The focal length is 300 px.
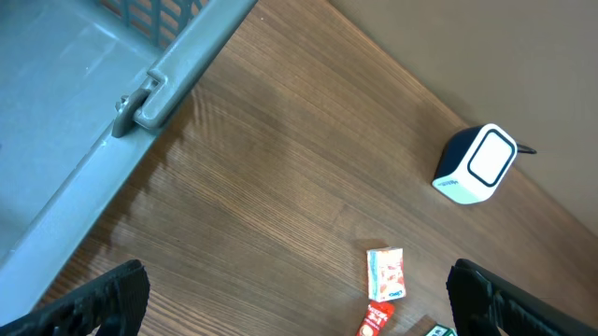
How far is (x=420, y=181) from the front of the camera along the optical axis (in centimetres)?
52.7

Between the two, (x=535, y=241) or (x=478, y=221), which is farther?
(x=535, y=241)

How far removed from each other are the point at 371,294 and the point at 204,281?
23.9 centimetres

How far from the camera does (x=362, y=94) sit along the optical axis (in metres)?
0.505

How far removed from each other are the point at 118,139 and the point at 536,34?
50.8cm

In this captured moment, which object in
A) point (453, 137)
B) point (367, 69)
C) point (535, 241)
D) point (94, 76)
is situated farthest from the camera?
point (535, 241)

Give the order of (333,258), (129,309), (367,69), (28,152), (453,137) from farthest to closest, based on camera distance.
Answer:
(453,137) > (367,69) > (333,258) > (28,152) > (129,309)

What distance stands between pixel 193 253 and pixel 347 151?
265 millimetres

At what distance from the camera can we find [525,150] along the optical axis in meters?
0.580

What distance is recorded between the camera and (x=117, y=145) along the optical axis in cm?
20.7

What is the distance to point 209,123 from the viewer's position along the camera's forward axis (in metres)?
0.403

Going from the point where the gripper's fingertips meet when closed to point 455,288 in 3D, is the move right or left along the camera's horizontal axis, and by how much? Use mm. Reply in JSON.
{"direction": "right", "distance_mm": 48}

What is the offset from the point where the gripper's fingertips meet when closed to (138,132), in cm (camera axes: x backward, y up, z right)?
(-11.4, 5.9, -11.1)

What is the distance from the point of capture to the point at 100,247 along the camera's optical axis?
13.29 inches

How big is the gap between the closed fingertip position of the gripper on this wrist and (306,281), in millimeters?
350

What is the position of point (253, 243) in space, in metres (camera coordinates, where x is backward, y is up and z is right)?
(-0.403, -0.099, -0.062)

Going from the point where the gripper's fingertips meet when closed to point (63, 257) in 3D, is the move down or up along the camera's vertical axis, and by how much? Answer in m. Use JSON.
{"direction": "down", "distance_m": 0.023}

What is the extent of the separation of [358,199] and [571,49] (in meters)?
0.347

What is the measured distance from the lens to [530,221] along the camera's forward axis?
62.2 centimetres

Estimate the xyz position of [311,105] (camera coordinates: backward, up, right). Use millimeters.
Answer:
(-466, 98, 17)

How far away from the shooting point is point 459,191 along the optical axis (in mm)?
513

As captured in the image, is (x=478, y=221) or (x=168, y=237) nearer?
(x=168, y=237)

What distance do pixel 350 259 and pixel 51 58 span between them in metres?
0.460

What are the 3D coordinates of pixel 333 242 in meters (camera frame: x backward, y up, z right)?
(-0.446, -0.108, 0.047)

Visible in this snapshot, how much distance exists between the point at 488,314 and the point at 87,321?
9.7cm

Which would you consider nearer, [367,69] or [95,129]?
[95,129]

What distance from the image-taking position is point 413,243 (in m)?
0.501
